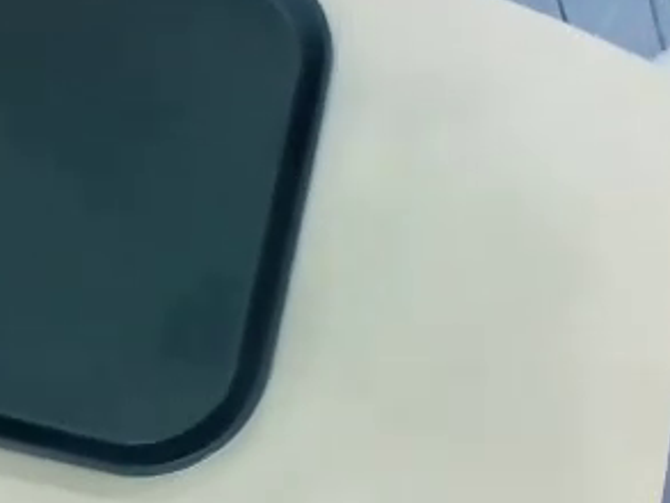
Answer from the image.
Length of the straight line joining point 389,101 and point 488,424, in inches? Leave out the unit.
6.8
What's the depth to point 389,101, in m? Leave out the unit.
0.429
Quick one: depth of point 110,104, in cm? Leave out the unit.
38.1
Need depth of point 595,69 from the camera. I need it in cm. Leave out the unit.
47.7
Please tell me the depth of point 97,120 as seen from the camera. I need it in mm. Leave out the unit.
377
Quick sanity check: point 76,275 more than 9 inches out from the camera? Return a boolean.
true
